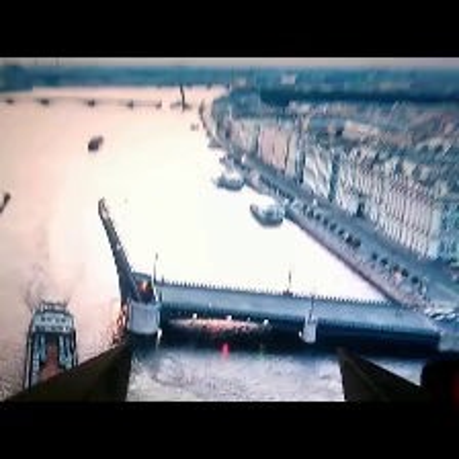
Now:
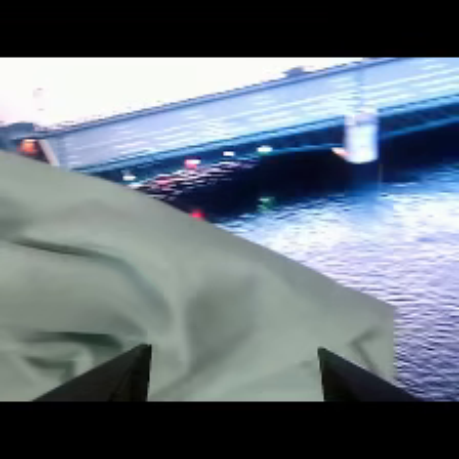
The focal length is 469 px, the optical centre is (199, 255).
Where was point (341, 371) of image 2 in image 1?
on the gripper
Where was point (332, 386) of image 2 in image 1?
on the gripper
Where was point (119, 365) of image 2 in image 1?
on the gripper
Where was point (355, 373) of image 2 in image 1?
on the gripper
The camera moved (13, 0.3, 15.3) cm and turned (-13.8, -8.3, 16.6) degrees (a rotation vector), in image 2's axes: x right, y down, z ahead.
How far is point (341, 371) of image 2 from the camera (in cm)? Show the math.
In image 1: it moves with the camera, so can't triangulate
Estimated depth ≈ 13.7 cm
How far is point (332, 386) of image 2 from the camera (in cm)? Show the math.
In image 1: it moves with the camera, so can't triangulate
Estimated depth ≈ 14.4 cm
